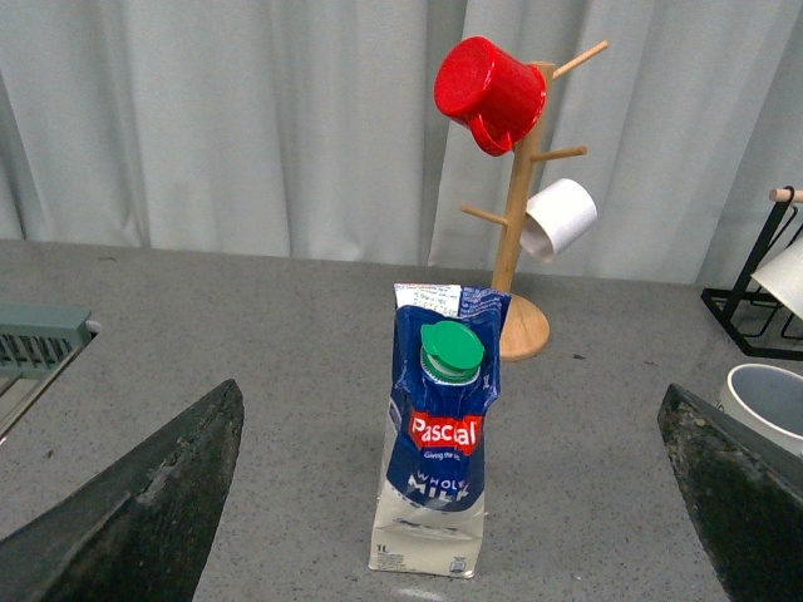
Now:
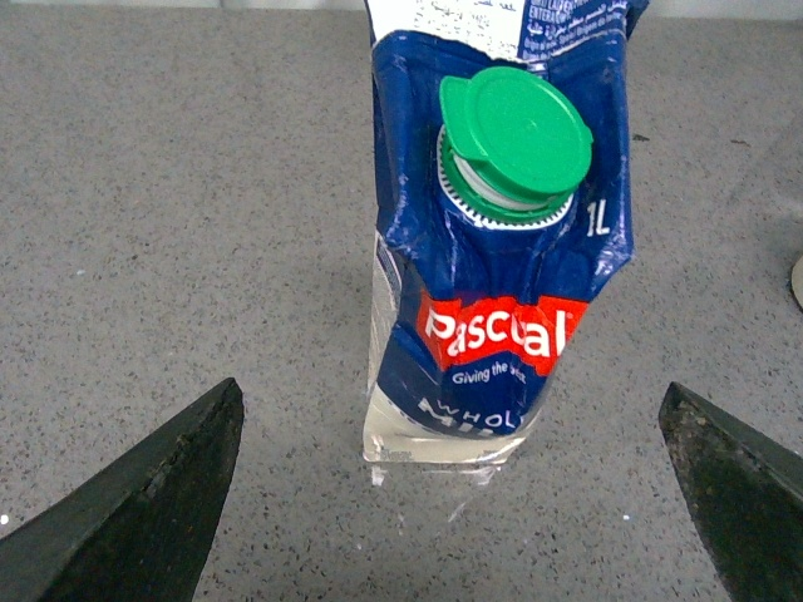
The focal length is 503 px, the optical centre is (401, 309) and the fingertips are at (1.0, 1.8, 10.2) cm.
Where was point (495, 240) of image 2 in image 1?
[444, 389]
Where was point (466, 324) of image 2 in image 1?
[431, 427]
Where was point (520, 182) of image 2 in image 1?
[452, 364]
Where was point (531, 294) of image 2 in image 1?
[460, 414]
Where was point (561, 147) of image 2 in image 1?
[469, 352]
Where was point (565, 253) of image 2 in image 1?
[474, 396]
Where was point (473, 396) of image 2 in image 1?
[435, 467]
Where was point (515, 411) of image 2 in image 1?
[456, 480]
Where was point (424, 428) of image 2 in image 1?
[411, 503]
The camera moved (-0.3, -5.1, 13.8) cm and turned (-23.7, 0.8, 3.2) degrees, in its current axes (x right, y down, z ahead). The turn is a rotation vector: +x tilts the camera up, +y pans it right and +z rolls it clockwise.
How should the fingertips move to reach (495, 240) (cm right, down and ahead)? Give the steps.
In image 1: (444, 389)
Lens distortion: small
Corrected for the turn = (444, 389) rotated by (23.7, -0.8, -3.2) degrees = (436, 175)
Disparity in y = 175 - 240 = -65 px
Pixels from centre = 175 - 309 = -134 px
Depth = (focal length * move down - pixels from centre * move ahead) / disparity = (503 * (-5.1) - (-134) * 13.8) / (-65) = (-2565.3 - (-1849.2)) / (-65) = -716.1 / (-65) = 11.0 cm
Right of the camera = (x - centre x) * depth / focal length = (495 - 401) * 11.0 / 503 = 2.1 cm
Down from the camera = (y - centre y) * depth / focal length = (240 - 309) * 11.0 / 503 = -1.5 cm
From the fingertips = (right, down, depth) - fingertips = (2.1, -1.5, 11.0) - (1.0, 1.8, 10.2) = (1.1, -3.3, 0.8) cm
Is that point where the fingertips would close? no
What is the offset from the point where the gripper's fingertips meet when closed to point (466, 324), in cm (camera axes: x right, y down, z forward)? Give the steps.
In image 1: (431, 427)
Lens distortion: small
Corrected for the turn = (431, 427) rotated by (23.7, -0.8, -3.2) degrees = (424, 214)
Disparity in y = 214 - 324 = -110 px
Pixels from centre = 214 - 309 = -95 px
Depth = (focal length * move down - pixels from centre * move ahead) / disparity = (503 * (-5.1) - (-95) * 13.8) / (-110) = (-2565.3 - (-1311)) / (-110) = -1254.3 / (-110) = 11.4 cm
Right of the camera = (x - centre x) * depth / focal length = (466 - 401) * 11.4 / 503 = 1.5 cm
Down from the camera = (y - centre y) * depth / focal length = (324 - 309) * 11.4 / 503 = 0.3 cm
From the fingertips = (right, down, depth) - fingertips = (1.5, 0.3, 11.4) - (1.0, 1.8, 10.2) = (0.5, -1.5, 1.2) cm
Is that point where the fingertips would close? no
